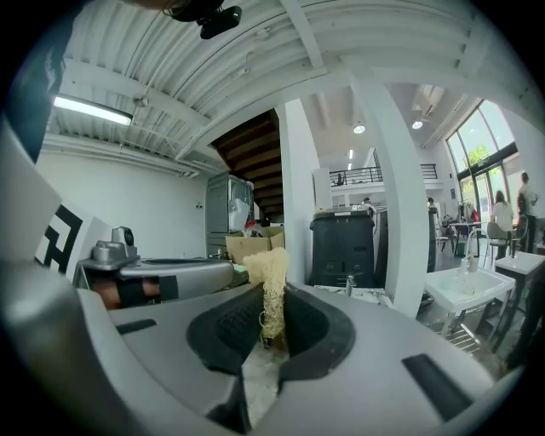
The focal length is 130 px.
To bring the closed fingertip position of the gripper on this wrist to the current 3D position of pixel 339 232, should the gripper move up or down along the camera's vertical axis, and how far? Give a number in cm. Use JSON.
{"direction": "down", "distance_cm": 5.9}

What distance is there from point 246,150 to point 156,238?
2617 mm

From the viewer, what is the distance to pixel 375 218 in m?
1.24

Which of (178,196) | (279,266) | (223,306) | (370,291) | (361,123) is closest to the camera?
(223,306)

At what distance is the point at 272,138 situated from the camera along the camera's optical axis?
1798 millimetres

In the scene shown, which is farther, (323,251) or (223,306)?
(323,251)

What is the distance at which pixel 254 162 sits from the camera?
222.7cm

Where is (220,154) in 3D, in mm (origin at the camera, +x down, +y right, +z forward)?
(-1232, -1015, 2178)

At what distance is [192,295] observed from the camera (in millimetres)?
96

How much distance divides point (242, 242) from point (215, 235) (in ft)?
2.76

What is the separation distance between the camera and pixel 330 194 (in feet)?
6.76

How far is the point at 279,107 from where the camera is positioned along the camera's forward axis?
1240 mm

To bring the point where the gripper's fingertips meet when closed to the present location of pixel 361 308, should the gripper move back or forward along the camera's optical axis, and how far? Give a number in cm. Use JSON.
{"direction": "back", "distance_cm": 5.1}

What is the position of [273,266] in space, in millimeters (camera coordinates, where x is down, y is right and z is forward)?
(39, 0, 103)

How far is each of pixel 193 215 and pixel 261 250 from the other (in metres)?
2.81

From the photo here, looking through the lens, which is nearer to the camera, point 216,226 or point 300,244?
point 300,244

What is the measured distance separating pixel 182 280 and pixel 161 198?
11.000ft

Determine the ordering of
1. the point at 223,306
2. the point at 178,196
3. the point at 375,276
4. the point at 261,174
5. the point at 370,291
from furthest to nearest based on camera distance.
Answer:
the point at 178,196
the point at 261,174
the point at 375,276
the point at 370,291
the point at 223,306

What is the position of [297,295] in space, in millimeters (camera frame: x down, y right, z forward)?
(53, 17, 82)

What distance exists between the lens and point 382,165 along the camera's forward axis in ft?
2.48

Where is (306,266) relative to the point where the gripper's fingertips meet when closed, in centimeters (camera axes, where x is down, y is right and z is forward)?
(48.7, 38.1, 131.9)

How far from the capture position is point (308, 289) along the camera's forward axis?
86mm

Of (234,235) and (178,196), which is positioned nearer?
(234,235)

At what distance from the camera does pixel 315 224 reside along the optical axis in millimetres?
1175

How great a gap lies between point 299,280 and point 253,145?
82.44 inches

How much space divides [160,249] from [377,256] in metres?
3.77

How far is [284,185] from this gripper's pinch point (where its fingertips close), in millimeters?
1150
